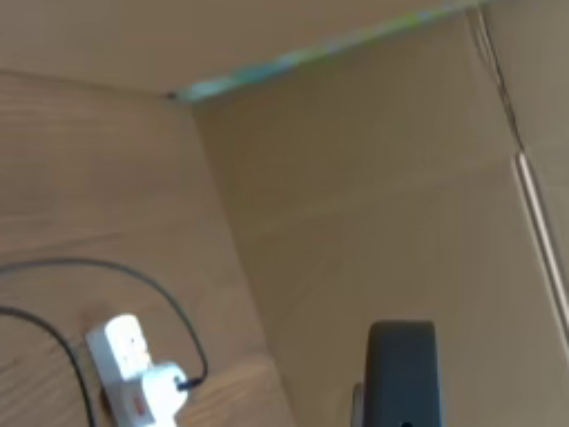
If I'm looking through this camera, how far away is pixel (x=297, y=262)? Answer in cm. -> 107.8 cm.
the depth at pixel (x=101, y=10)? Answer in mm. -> 656 mm.
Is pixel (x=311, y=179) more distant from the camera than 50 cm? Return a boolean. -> True
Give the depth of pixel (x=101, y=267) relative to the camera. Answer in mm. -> 790 mm.
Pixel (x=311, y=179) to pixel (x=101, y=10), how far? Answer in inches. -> 18.4 in.
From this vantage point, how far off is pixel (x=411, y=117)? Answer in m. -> 1.007 m.
